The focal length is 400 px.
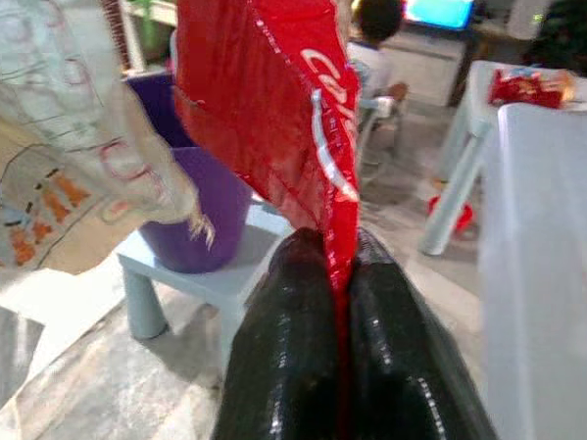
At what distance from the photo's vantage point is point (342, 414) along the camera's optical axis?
63 mm

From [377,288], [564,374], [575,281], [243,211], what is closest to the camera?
[377,288]

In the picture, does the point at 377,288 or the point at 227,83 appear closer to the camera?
the point at 377,288

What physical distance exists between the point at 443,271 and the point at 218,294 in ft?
2.45

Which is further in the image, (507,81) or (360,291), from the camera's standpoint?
(507,81)

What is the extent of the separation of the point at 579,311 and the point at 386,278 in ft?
0.53

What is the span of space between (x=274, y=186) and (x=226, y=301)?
0.65 meters

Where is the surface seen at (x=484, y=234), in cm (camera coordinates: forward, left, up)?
(23.9, -11.5, -0.9)

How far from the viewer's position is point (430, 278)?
3.824 ft

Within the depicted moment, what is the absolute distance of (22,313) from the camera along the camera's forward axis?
100.4cm

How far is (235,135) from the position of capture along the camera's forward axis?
0.13 meters

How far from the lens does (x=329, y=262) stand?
0.227ft

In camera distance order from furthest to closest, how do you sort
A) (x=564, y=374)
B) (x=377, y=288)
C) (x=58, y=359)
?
(x=58, y=359), (x=564, y=374), (x=377, y=288)

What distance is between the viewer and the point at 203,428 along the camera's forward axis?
0.82 metres

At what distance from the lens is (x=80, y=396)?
0.86 m

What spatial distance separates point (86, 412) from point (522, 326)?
0.92 m

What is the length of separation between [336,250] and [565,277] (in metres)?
0.17

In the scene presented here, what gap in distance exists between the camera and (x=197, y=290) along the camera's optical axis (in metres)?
0.74

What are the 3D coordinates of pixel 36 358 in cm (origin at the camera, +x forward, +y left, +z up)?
(91.5, 58.4, -31.4)

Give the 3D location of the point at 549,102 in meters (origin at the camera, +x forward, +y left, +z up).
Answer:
(0.956, -0.620, 0.285)

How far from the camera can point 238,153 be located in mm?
133

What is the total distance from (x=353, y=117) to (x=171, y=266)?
702 millimetres

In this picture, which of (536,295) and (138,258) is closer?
(536,295)
